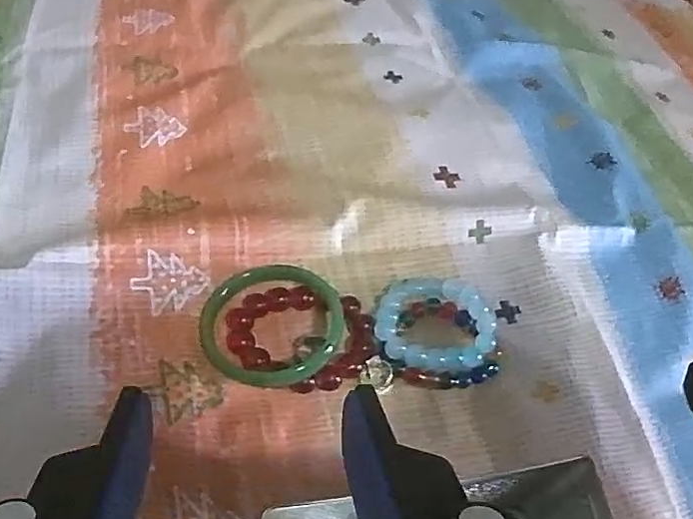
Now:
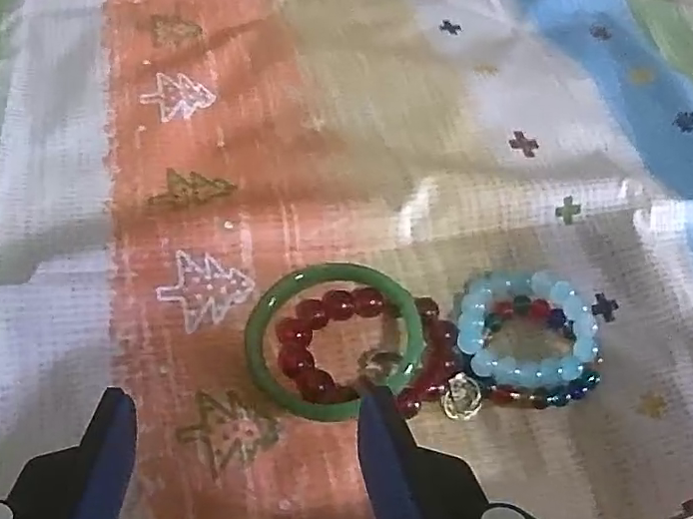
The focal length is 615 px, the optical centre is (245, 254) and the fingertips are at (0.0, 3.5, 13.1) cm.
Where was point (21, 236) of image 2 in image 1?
[19, 233]
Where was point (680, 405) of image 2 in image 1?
[573, 393]
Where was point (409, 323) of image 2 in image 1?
[335, 315]
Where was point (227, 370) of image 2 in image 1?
[183, 345]
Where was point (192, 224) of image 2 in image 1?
[161, 229]
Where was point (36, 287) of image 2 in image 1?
[31, 273]
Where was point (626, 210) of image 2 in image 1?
[533, 233]
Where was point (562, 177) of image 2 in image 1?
[477, 204]
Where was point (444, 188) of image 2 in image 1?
[371, 209]
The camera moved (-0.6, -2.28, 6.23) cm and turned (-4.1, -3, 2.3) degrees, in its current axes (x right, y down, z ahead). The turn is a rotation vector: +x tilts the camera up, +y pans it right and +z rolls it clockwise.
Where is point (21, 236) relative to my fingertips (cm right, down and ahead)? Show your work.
Same point in image 1: (19, 233)
Lens distortion: small
Without the rotation = (19, 233) rotated by (4.1, 3, -2.3) degrees = (52, 198)
Shift in y = 198 - 236 = -38 px
Pixels from centre = 198 - 254 = -56 px
Depth = (focal length × move down - pixels from centre × move ahead) / shift = (615 × (-2.28) - (-56) × 6.23) / (-38) = (-1402.2 - (-348.88)) / (-38) = -1053.32 / (-38) = 27.7 cm
Right of the camera ≈ -10.6 cm
Down from the camera ≈ -0.9 cm
From the fingertips = (right, down, depth) - fingertips = (-10.6, -0.9, 27.7) - (0.0, 3.5, 13.1) = (-10.6, -4.4, 14.6) cm
Would the fingertips close on that exact spot? no
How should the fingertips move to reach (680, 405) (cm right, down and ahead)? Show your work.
Same point in image 1: (573, 393)
Lens distortion: too large to triangulate
Depth by eye ≈ 22.8 cm
Right of the camera ≈ 20.3 cm
Down from the camera ≈ 7.1 cm
From the fingertips = (right, down, depth) - fingertips = (20.3, 7.1, 22.8) - (0.0, 3.5, 13.1) = (20.3, 3.6, 9.7) cm
Would the fingertips close on that exact spot? no
